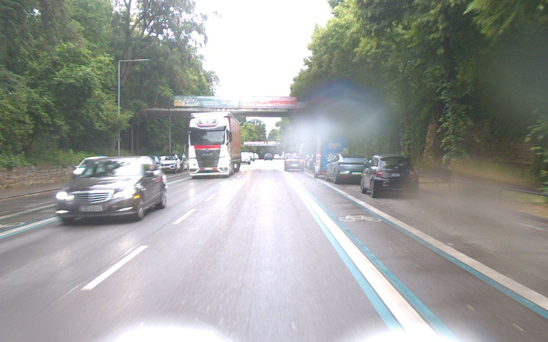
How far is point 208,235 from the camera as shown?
35.5 feet

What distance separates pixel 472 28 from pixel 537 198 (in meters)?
7.75

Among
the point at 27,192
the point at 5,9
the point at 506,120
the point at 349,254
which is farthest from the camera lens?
the point at 506,120

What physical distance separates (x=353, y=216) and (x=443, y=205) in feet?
15.9

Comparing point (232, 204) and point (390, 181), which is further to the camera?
point (390, 181)

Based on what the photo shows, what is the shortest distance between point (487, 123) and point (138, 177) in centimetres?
2447

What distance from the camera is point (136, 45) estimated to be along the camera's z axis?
45.4 m

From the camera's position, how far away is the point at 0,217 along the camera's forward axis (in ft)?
49.5

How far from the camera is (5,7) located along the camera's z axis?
16.9 meters

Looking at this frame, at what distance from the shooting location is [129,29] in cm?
4677

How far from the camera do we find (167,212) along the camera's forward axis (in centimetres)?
1511

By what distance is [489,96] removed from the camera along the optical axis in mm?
33701

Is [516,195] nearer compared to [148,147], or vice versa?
[516,195]

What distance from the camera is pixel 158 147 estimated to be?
231 ft

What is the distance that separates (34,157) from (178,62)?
17.1 meters

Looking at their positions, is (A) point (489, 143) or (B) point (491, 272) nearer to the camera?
(B) point (491, 272)

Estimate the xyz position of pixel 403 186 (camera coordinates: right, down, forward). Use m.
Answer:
(4.59, 0.51, 20.27)

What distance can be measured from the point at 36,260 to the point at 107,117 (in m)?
32.6

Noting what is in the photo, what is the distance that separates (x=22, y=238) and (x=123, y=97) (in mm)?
36956

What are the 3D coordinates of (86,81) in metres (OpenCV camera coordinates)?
(-9.76, -4.43, 29.66)

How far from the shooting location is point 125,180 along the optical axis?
13.7 metres

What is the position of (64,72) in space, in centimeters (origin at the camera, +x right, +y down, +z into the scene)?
(-1096, -492, 2994)

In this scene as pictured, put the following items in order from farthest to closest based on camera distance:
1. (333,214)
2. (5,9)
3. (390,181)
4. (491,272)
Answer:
(390,181), (5,9), (333,214), (491,272)
